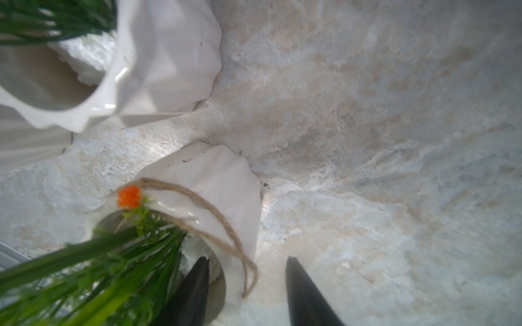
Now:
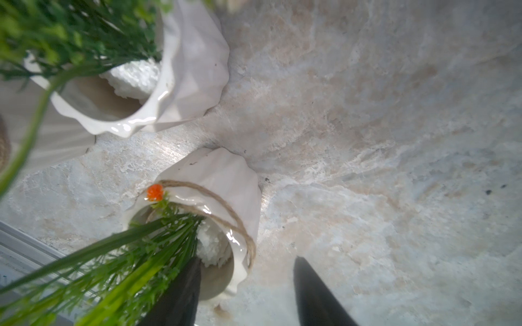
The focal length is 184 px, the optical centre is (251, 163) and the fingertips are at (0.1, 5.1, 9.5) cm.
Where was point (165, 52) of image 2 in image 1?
[120, 12]
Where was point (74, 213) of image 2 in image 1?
[51, 221]
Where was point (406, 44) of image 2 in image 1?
[435, 22]
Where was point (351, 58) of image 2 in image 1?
[367, 40]
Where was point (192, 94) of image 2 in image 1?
[169, 79]
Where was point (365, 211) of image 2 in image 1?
[380, 223]
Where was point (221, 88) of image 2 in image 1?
[212, 77]
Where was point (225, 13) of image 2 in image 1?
out of view
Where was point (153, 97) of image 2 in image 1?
[109, 77]
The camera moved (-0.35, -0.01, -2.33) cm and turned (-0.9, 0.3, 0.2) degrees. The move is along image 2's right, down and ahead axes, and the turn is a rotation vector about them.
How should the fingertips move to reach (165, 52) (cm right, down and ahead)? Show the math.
Same point in image 1: (120, 12)
Lens distortion: small
Without the rotation = (120, 12) rotated by (0.9, -0.3, -0.2) degrees = (116, 7)
Parallax in x = 116 - 165 = -49 px
Pixels from centre = 116 - 251 = -135 px
Depth = (focal length * move right - pixels from centre * move ahead) / parallax = (184 * (-0.35) - (-135) * (-2.33)) / (-49) = (-64.4 - 314.55) / (-49) = -378.95 / (-49) = 7.7 cm
Right of the camera ≈ -3.6 cm
Down from the camera ≈ -4.4 cm
Offset = (right, down, depth) - fingertips = (-3.6, -4.4, 7.7) - (0.1, 5.1, 9.5) = (-3.7, -9.5, -1.8) cm
Would closing now pinch that exact spot? no
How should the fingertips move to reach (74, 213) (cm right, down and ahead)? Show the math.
Same point in image 1: (51, 221)
Lens distortion: small
Without the rotation = (51, 221) rotated by (0.9, -0.3, -0.2) degrees = (50, 219)
Parallax in x = 50 - 74 = -24 px
Pixels from centre = 50 - 251 = -201 px
Depth = (focal length * move right - pixels from centre * move ahead) / parallax = (184 * (-0.35) - (-201) * (-2.33)) / (-24) = (-64.4 - 468.33) / (-24) = -532.73 / (-24) = 22.2 cm
Right of the camera ≈ -21.5 cm
Down from the camera ≈ 5.6 cm
Offset = (right, down, depth) - fingertips = (-21.5, 5.6, 22.2) - (0.1, 5.1, 9.5) = (-21.6, 0.5, 12.7) cm
Would closing now pinch that exact spot? no
